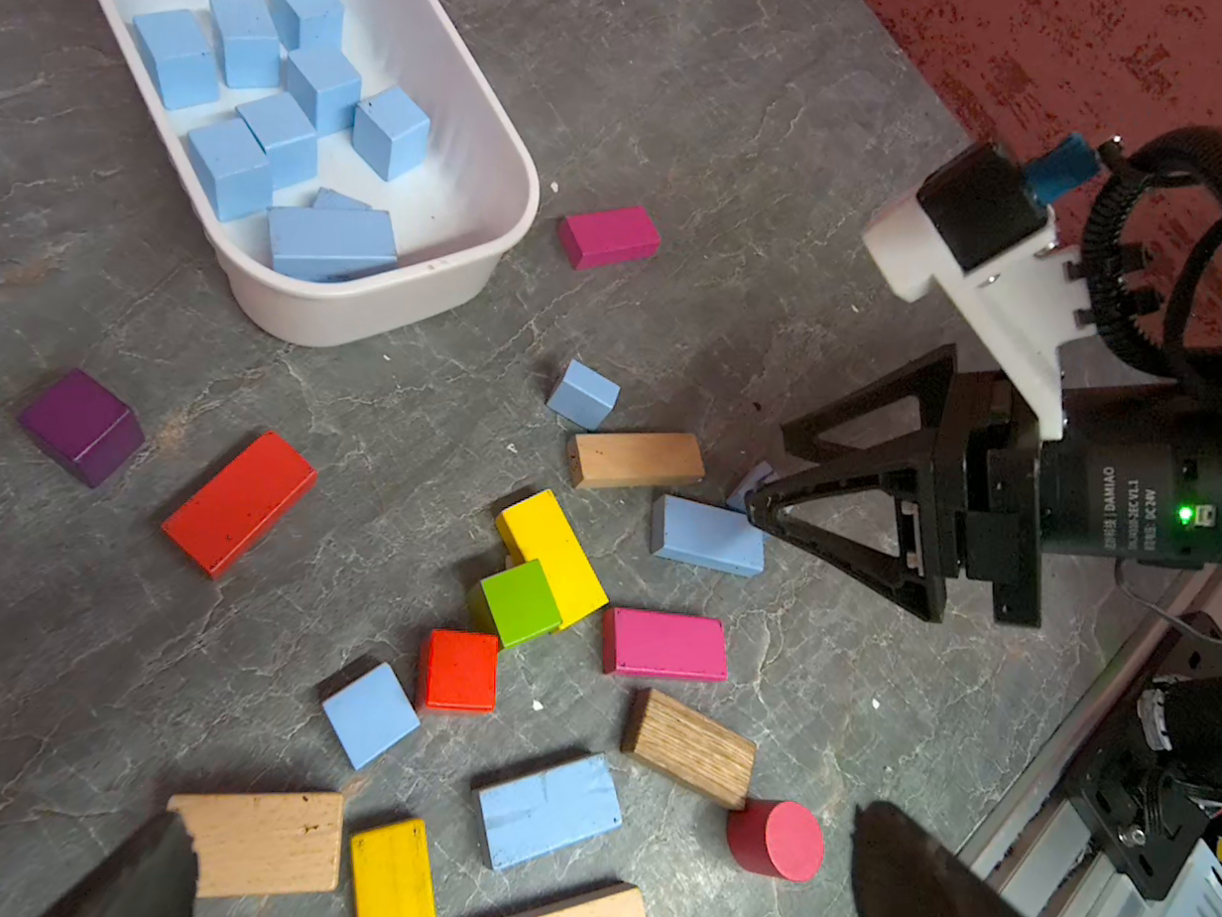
**Swiping on a touchscreen showing this image from the small blue block at (554, 807) straight over to the blue cube at (224, 150), would the swipe go left or right?**
Left.

**Is it wrong to say the blue cube at (224, 150) isn't to the right of the brown block at (686, 745)?**
No.

